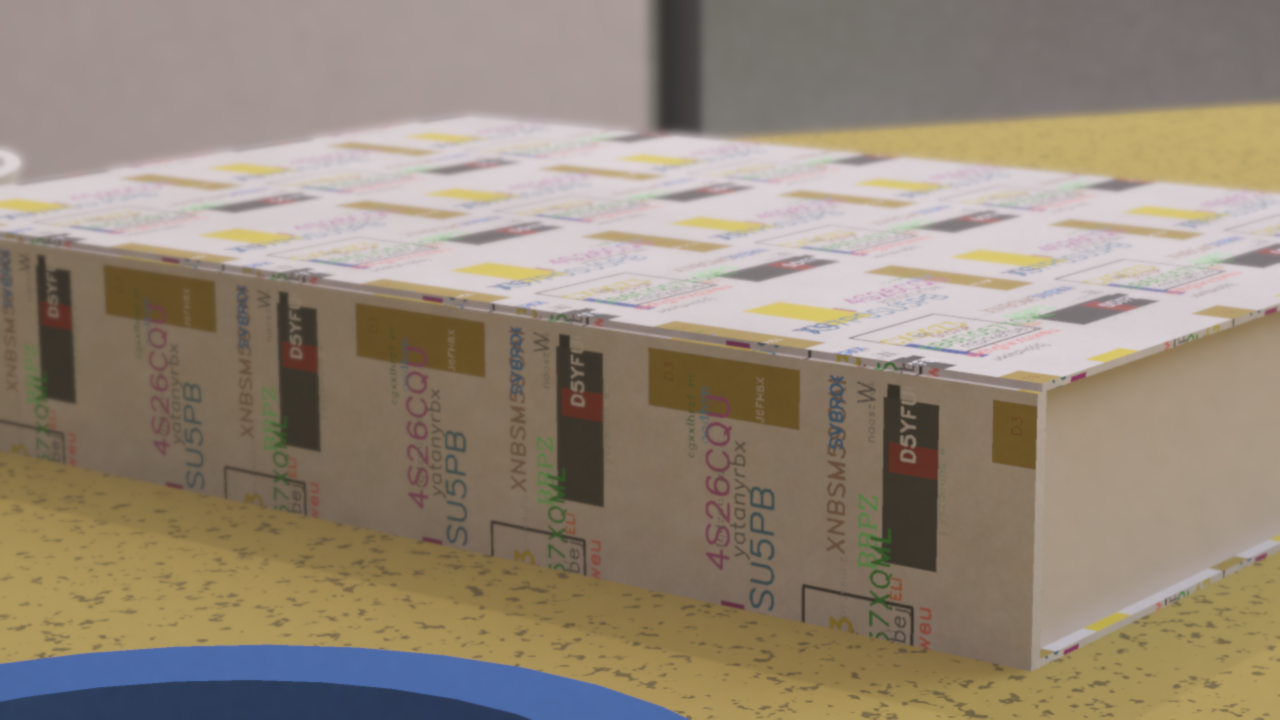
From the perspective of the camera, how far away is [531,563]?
1.271ft

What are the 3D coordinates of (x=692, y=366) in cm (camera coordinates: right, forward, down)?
(0.7, 36.5, 0.1)

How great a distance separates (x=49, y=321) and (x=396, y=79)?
111.38 inches

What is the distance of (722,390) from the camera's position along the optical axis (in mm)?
363

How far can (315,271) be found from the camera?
0.409 meters

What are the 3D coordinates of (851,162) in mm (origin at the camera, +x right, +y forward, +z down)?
(37, 512, -34)

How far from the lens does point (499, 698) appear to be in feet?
0.847

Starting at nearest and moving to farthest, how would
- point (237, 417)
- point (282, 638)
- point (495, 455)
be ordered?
point (282, 638)
point (495, 455)
point (237, 417)

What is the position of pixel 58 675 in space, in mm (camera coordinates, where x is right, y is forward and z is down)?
(-52, 265, 28)

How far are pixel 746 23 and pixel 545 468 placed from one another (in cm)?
140.4

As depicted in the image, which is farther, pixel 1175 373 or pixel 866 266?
pixel 866 266

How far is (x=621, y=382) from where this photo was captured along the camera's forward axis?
373mm

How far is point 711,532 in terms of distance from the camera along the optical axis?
1.207 feet

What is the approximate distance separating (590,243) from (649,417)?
0.213 feet

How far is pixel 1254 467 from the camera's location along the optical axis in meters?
0.388

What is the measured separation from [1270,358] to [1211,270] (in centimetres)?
2.3

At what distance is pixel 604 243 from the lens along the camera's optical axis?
0.431m

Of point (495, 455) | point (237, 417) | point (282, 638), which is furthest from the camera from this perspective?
point (237, 417)

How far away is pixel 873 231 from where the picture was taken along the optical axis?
440mm

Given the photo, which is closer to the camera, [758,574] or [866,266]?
[758,574]

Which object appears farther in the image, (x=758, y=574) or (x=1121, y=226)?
(x=1121, y=226)

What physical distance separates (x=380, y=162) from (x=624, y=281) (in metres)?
0.124

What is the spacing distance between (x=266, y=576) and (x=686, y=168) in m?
0.148
